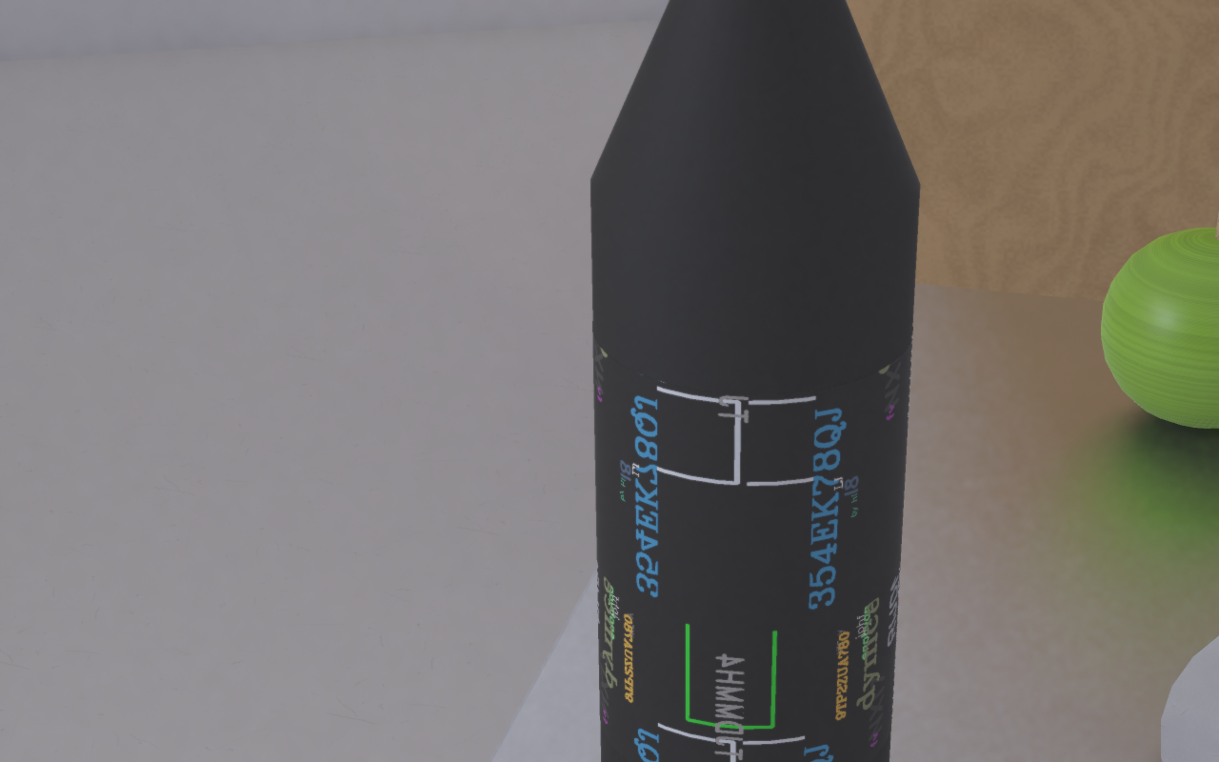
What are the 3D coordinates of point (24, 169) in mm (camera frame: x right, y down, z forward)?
(-959, -347, 3477)

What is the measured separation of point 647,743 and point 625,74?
3426 mm

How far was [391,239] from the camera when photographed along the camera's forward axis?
317.8cm

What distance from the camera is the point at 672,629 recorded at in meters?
0.504

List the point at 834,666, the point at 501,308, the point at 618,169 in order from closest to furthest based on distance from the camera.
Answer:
the point at 618,169
the point at 834,666
the point at 501,308

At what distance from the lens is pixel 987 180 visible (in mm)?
1143

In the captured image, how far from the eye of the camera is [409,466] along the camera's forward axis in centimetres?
252.8

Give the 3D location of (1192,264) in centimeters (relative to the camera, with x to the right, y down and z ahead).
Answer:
(20.6, -4.1, 74.8)

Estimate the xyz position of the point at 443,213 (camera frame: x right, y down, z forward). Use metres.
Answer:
(-0.256, -0.258, 3.270)

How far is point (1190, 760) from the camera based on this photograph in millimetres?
570

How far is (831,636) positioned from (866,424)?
0.180 ft

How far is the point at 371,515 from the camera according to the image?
2.421m

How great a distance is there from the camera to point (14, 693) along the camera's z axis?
2.107 m

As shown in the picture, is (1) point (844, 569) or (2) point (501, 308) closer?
(1) point (844, 569)

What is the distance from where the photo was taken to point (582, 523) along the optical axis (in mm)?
2399

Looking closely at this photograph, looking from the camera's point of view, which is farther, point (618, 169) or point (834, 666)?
point (834, 666)

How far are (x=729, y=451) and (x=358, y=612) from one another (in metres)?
1.795

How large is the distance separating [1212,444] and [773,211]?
1.206ft

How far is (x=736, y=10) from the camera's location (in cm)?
45.4

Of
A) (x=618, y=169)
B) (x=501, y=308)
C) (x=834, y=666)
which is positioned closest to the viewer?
(x=618, y=169)

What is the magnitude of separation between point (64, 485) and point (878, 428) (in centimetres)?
213.1

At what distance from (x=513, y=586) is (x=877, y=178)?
1.840 m
